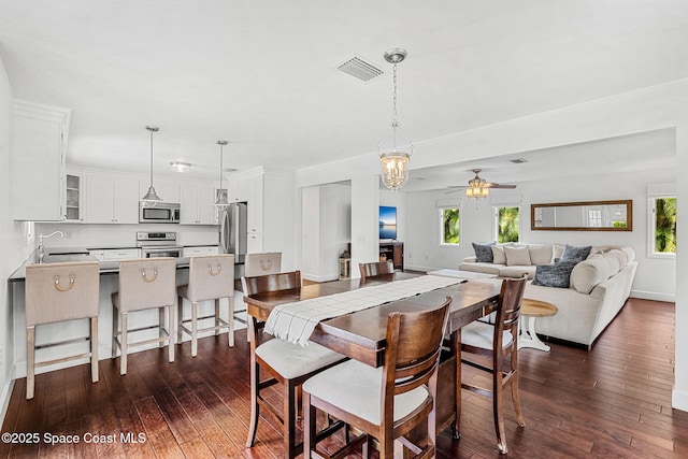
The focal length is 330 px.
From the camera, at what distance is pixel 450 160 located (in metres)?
3.78

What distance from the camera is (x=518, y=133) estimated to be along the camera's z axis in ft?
10.6

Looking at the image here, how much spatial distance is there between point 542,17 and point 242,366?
132 inches

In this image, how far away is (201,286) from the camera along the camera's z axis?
133 inches

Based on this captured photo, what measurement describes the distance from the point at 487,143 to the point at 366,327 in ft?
9.15

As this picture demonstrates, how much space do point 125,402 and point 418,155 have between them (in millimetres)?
3724

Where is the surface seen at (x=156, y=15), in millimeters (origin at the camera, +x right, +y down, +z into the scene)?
(-939, -1071, 1664)

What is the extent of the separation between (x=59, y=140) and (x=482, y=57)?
353 centimetres

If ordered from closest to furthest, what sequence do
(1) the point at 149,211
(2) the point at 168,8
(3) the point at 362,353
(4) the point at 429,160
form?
(3) the point at 362,353
(2) the point at 168,8
(4) the point at 429,160
(1) the point at 149,211

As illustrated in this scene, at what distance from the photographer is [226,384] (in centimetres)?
273

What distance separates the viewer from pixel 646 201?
5891 mm

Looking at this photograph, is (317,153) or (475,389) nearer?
(475,389)

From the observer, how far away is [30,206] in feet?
9.16

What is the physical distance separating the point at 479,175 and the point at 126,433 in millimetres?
6737

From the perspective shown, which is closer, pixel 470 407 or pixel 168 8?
pixel 168 8

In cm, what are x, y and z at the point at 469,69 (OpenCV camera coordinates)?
(85, -108, 224)

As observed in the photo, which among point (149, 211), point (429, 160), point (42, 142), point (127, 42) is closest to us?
point (127, 42)

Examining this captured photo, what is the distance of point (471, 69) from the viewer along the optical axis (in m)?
2.24

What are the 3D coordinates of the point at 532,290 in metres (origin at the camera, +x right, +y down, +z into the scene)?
(2.22, 0.72, 3.91)

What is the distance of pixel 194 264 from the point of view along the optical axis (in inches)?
130

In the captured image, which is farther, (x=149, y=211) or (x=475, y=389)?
(x=149, y=211)

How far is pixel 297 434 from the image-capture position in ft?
6.73

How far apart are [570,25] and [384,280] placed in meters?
1.98
